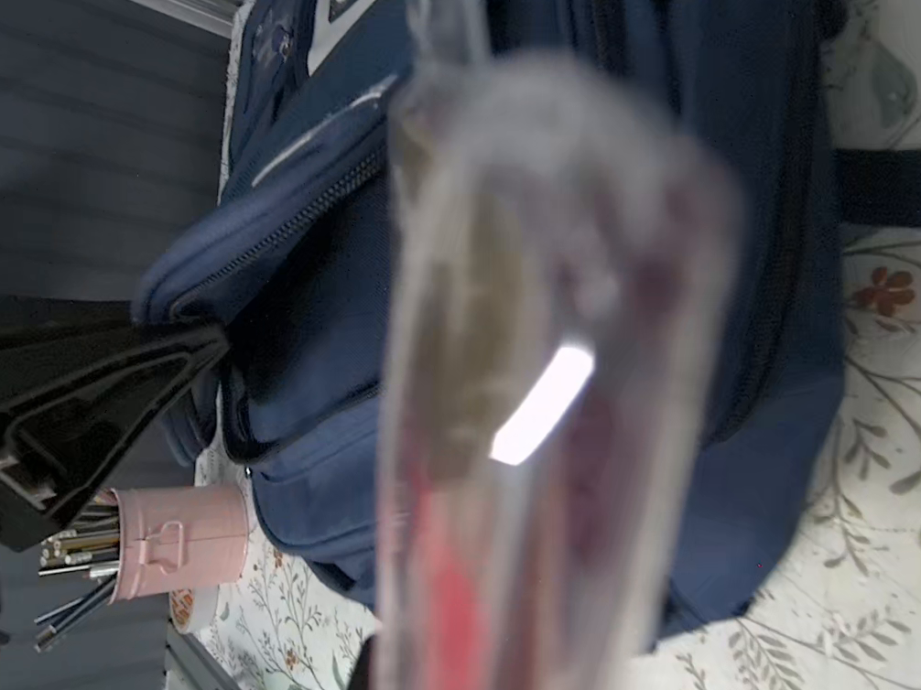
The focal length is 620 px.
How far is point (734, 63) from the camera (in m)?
0.172
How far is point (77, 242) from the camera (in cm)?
72.2
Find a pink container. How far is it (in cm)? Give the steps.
Pixel: (184, 529)
Edge pixels: (121, 544), (247, 537)
Apparent size = √((247 - 121)² + (544 - 537)²) = 126 px
Real size ≈ 10.9 cm
Distance from the camera = focal length · real size / apparent size = 620 · 10.9 / 126 = 53.6 cm
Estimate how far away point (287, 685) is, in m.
0.510
